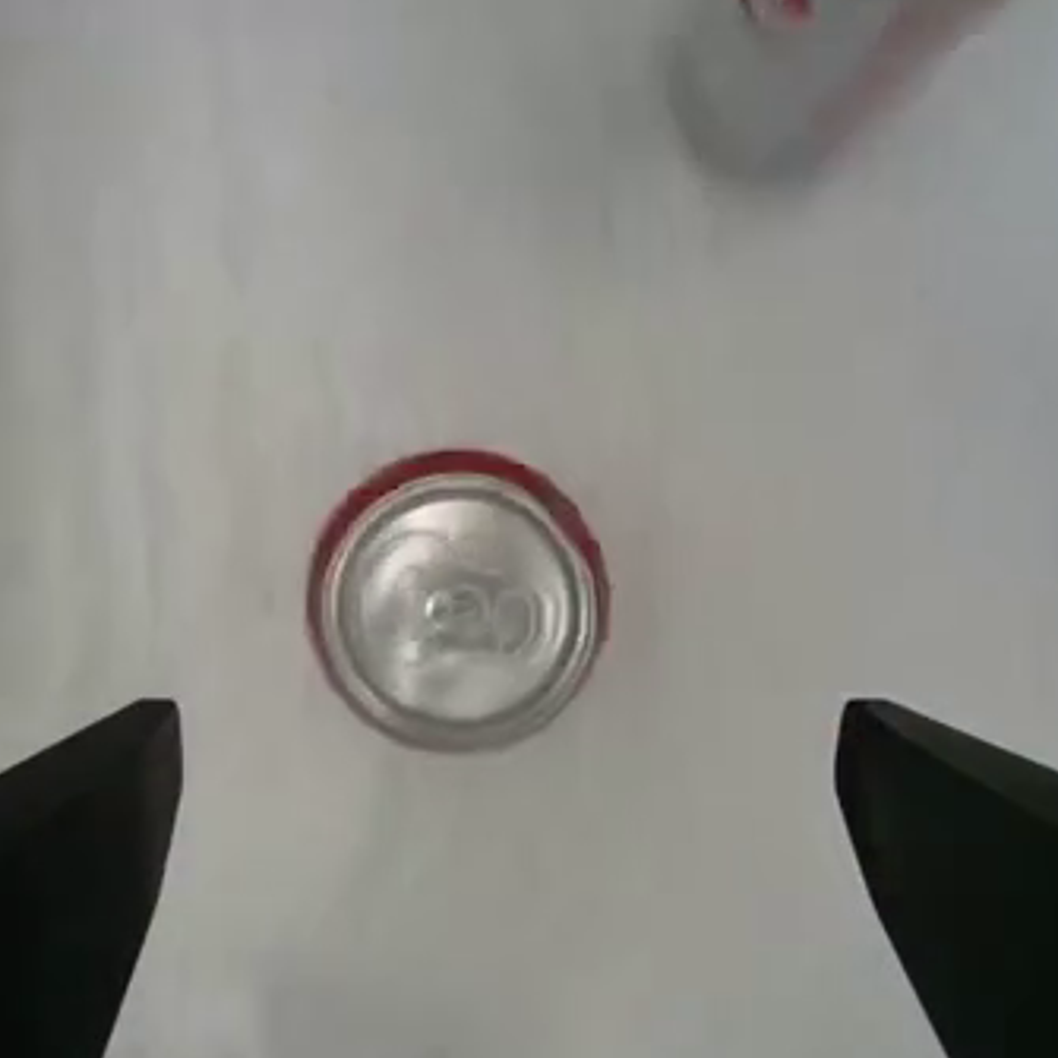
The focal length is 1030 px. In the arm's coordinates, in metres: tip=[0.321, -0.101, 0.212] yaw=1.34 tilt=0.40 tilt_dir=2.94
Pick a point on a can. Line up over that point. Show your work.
Can: pixel (456, 573)
Where the gripper would land: (452, 656)
Gap right in the picture: about 0.002 m
Gap up in the picture: about 0.027 m
Picture right, in the arm's axes = (cos(yaw), sin(yaw)) = (cos(1.34), sin(1.34)) = (0.229, 0.973)
Picture up, in the arm's axes = (-sin(yaw), cos(yaw)) = (-0.973, 0.229)
Move = gap right * picture right + gap up * picture up = 0.002 * (0.229, 0.973) + 0.027 * (-0.973, 0.229) = (-0.026, 0.008) m
Target = tip + move = (0.321, -0.101) + (-0.026, 0.008) = (0.295, -0.093) m
Length of the move = sqrt((-0.026)^2 + 0.008^2) = 0.027 m
Lined up before the move (within 0.02 m)? 0.027 >= 0.02, so no
